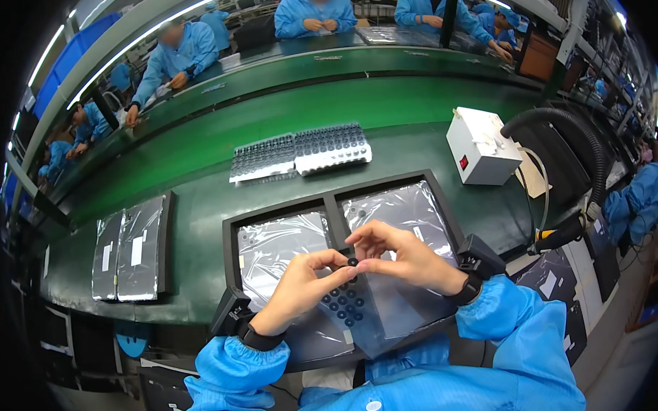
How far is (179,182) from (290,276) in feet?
1.55

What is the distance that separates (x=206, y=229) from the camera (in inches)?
17.73

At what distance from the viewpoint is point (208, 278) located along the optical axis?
0.40 m

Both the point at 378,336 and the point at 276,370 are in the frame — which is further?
the point at 378,336

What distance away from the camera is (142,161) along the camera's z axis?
2.006ft

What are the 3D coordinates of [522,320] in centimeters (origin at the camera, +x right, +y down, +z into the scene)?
(26.6, 15.9, 19.3)

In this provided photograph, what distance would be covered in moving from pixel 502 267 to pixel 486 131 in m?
0.31

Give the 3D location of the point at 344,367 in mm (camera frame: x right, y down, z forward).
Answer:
(31, 385, 436)

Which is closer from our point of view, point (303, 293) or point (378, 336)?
point (303, 293)

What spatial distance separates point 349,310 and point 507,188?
1.573ft

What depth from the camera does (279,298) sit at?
23.9 centimetres

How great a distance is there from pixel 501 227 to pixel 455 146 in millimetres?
217

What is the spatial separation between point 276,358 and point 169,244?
379mm

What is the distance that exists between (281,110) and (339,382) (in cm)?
73.8

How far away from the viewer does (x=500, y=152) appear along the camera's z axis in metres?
0.35

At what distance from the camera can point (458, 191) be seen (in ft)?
1.45

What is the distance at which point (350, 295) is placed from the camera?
28.9cm

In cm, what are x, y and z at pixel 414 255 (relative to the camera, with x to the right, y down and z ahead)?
(9.7, 5.7, 23.9)

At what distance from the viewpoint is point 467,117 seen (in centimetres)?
40.6

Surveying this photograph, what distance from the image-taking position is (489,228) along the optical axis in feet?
1.29
